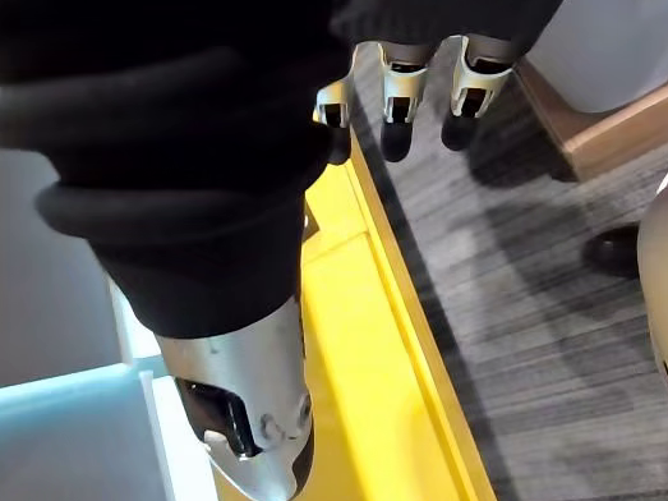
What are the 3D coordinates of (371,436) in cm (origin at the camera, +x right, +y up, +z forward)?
(4.6, -22.7, 48.0)

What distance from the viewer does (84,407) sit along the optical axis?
893 millimetres

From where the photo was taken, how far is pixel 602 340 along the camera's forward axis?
0.527 meters

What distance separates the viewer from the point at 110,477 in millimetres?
874

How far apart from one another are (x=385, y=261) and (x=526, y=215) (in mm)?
259

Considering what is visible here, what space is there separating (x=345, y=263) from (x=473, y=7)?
0.460 metres

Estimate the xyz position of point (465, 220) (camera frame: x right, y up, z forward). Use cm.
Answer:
(21.9, 5.1, 64.4)

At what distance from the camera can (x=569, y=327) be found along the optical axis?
55.0 cm

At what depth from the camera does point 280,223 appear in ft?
0.194

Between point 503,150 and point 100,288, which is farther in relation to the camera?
point 100,288

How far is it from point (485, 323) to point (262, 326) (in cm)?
61.4

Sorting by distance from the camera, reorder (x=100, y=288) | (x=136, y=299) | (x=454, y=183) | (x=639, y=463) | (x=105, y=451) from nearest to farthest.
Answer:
(x=136, y=299), (x=639, y=463), (x=454, y=183), (x=105, y=451), (x=100, y=288)

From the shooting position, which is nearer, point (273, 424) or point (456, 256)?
point (273, 424)

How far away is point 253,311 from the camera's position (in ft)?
0.209

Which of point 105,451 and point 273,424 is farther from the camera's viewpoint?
point 105,451

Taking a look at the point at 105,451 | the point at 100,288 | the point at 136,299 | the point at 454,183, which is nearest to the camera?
the point at 136,299

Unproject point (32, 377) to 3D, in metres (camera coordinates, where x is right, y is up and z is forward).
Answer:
(-0.654, -0.276, 0.856)

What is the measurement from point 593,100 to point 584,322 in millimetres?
328

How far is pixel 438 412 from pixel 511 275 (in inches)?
10.48

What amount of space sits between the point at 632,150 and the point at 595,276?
6.79 inches

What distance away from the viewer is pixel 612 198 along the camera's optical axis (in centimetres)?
52.4

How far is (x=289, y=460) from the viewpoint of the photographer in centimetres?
8.0

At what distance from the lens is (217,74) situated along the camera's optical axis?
44mm
